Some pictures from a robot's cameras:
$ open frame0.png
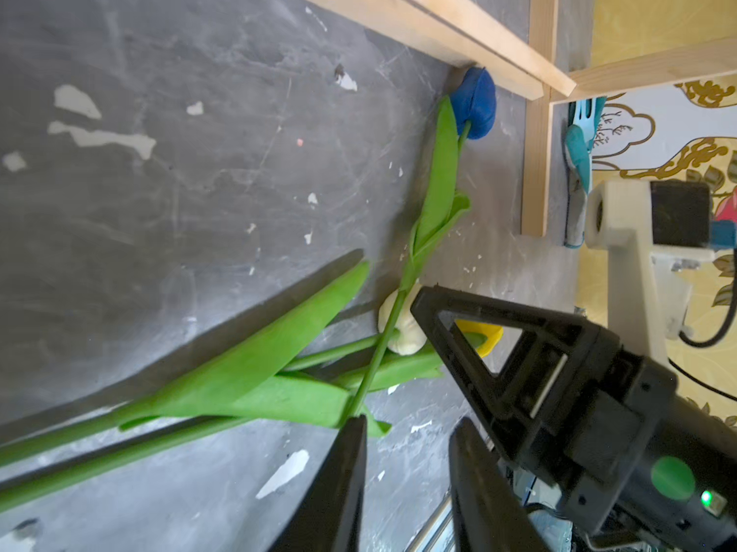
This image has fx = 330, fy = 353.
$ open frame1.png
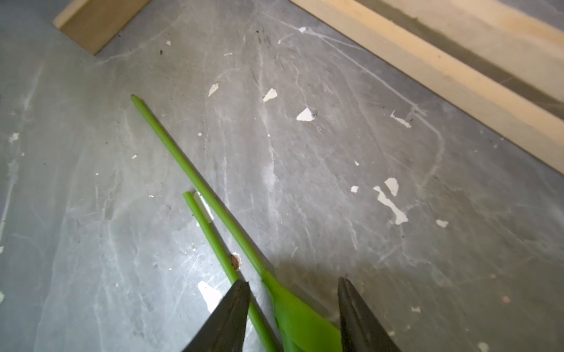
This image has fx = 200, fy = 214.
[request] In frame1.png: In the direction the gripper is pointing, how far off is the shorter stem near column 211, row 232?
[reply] 3 centimeters
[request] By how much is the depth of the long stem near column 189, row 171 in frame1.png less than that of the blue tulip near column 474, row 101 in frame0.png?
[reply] 8 centimeters
